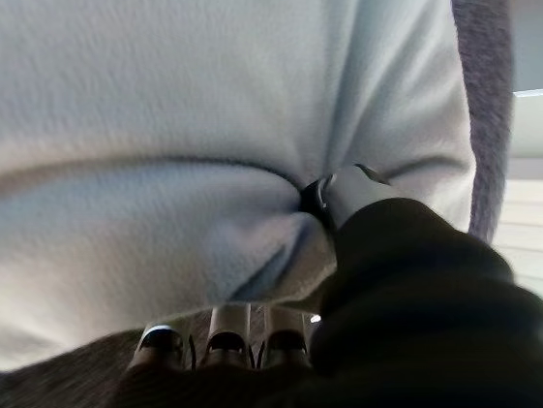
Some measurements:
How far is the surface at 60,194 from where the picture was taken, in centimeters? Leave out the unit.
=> 6.8
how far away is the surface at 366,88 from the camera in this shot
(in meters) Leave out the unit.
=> 0.101
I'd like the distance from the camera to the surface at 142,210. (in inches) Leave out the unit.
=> 2.8
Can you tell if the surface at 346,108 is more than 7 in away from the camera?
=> no
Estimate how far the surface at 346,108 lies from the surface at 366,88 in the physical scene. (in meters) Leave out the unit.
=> 0.009
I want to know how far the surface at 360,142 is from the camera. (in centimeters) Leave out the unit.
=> 10.4
